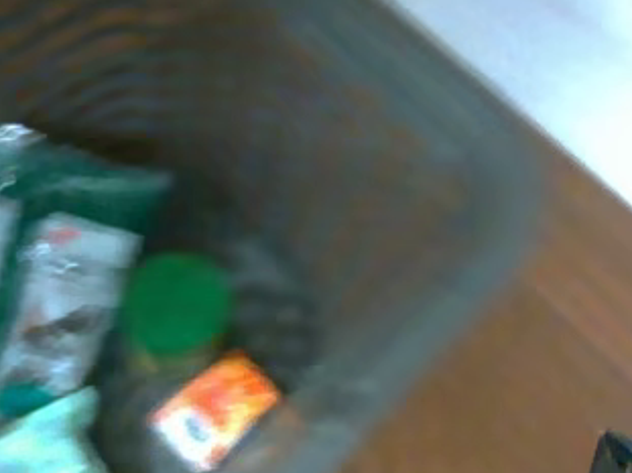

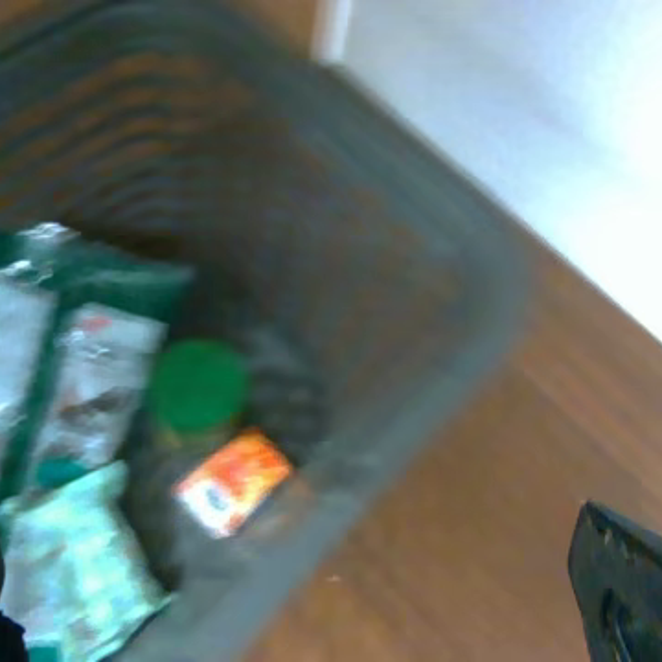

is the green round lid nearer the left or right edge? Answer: left
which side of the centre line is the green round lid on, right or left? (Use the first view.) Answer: left
